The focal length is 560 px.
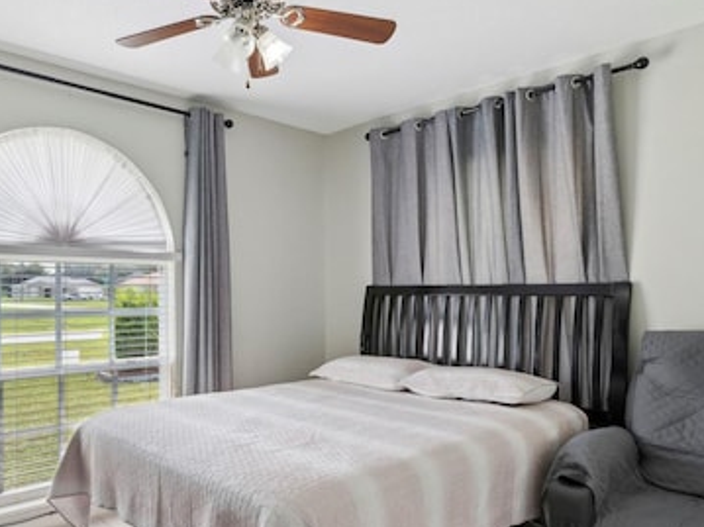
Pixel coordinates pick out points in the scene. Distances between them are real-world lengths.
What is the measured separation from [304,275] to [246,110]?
4.27 feet

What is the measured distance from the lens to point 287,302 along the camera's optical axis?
4198 millimetres

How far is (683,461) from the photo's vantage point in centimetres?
246

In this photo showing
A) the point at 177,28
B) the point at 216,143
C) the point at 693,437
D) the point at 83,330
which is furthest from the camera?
the point at 216,143

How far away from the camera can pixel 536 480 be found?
243 centimetres

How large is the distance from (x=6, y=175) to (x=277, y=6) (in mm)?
1821

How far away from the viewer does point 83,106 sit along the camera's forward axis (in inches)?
122

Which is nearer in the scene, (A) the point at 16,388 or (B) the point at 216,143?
(A) the point at 16,388

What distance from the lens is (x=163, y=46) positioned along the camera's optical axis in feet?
9.32

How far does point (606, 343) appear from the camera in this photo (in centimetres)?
305

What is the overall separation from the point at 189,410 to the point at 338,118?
101 inches

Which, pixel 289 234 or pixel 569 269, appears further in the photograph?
pixel 289 234

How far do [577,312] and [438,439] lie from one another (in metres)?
1.38

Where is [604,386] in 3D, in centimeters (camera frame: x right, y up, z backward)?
(126, -64, -302)

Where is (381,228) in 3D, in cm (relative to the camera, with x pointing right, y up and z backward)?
(18, 24, -407)

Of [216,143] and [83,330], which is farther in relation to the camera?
[216,143]

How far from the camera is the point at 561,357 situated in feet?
10.4

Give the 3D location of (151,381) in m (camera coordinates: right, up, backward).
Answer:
(-1.29, -0.76, -3.40)

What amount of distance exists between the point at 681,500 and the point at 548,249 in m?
1.45

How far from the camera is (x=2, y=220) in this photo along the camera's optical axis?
277 centimetres

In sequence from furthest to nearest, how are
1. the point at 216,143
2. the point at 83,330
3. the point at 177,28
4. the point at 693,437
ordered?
the point at 216,143, the point at 83,330, the point at 693,437, the point at 177,28

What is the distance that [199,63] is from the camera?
10.2ft

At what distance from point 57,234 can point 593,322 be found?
294 cm
